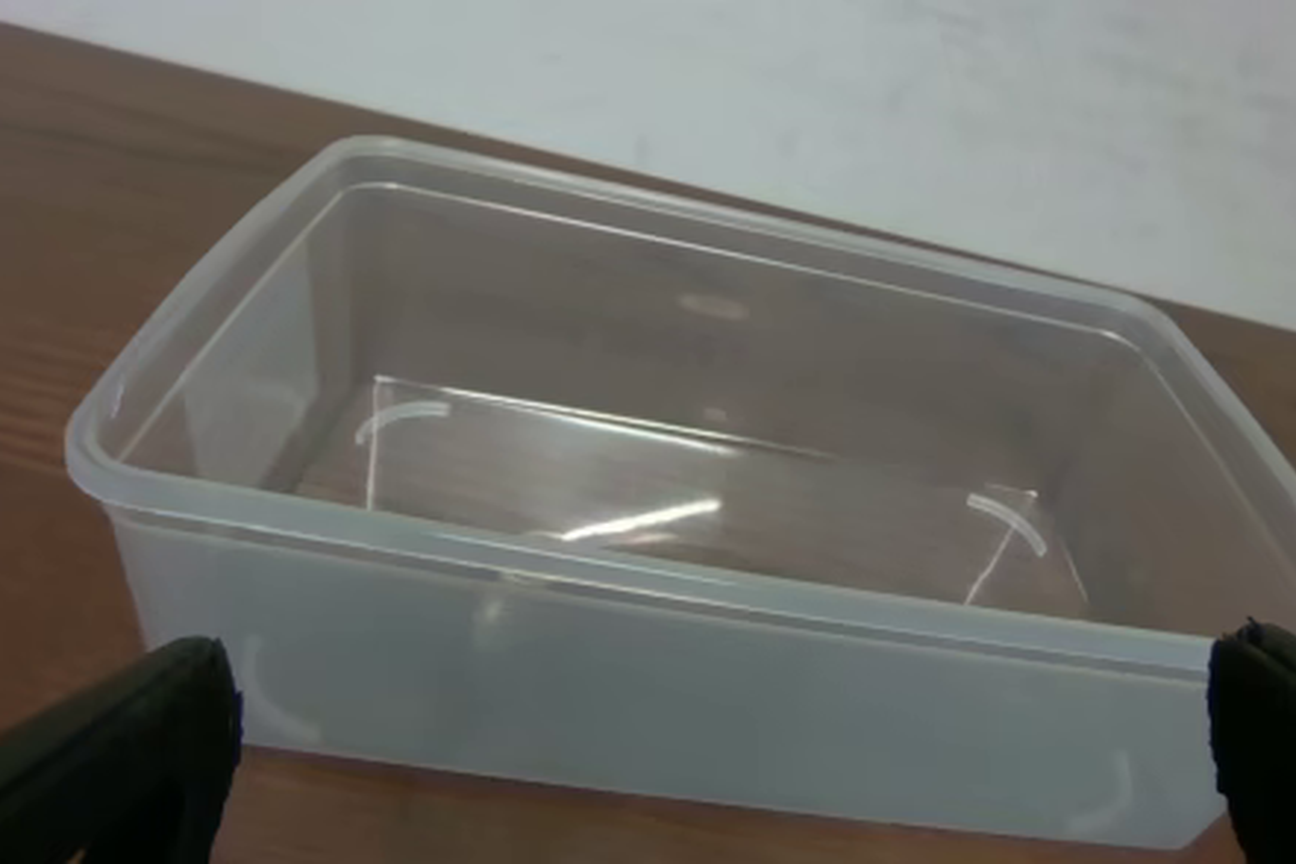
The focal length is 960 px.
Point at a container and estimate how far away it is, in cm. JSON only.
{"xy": [648, 495], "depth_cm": 36.4}
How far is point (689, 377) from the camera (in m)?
0.39
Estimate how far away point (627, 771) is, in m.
0.25
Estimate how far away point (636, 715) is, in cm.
23.7
